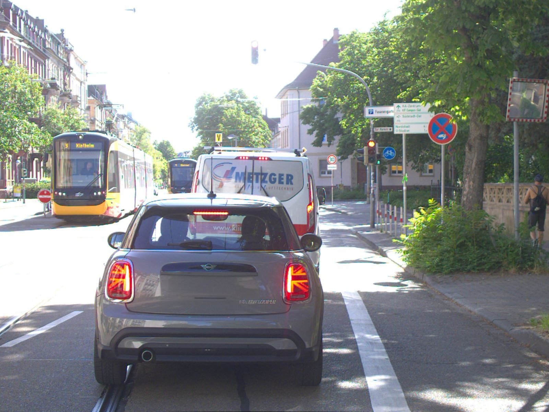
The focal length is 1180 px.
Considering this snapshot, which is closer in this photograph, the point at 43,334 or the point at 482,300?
the point at 43,334

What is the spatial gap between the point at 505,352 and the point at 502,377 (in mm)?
1490

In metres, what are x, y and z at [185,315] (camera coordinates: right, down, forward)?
(-0.63, 0.77, 8.30)

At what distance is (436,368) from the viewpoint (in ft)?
33.5

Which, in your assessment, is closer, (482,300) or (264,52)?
(482,300)

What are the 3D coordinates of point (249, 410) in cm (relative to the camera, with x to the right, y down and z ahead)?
(-17, 139, 804)

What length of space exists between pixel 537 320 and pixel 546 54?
10.6 m

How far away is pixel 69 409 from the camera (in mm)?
7987

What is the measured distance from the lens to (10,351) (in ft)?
34.8

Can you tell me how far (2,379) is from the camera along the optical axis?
29.9ft

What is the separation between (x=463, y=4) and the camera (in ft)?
65.6

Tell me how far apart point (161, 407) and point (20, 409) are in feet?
3.15

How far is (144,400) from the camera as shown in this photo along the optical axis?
27.5ft

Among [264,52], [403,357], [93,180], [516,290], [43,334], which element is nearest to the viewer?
[403,357]

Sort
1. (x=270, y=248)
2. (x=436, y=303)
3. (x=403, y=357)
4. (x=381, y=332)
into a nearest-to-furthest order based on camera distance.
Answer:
(x=270, y=248) → (x=403, y=357) → (x=381, y=332) → (x=436, y=303)

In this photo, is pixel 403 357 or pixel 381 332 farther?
pixel 381 332

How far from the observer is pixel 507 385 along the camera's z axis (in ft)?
30.9

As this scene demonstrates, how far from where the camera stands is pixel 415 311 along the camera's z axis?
15.1 metres

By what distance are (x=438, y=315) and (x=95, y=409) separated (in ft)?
23.9

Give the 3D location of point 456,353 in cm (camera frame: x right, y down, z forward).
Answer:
(175, 140, 1130)

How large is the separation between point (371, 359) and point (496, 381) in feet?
4.16

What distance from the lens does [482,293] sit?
17.5 metres

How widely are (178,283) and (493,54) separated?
12871 millimetres
